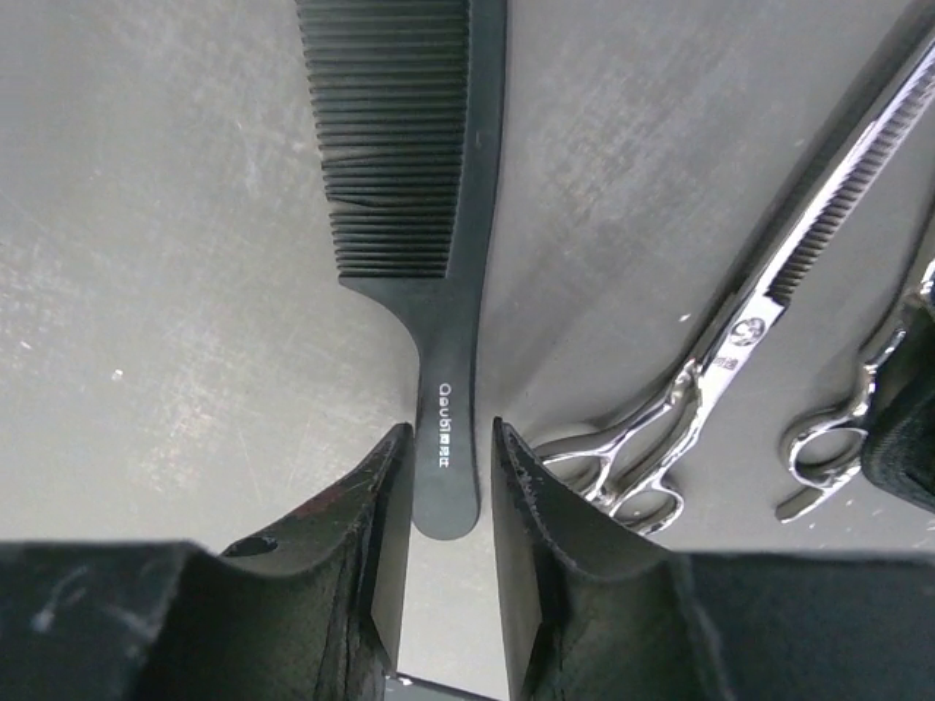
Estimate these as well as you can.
Compute the depth of the slim black handled comb located at 403,72 in camera coordinates. Use cm.

about 10.5 centimeters

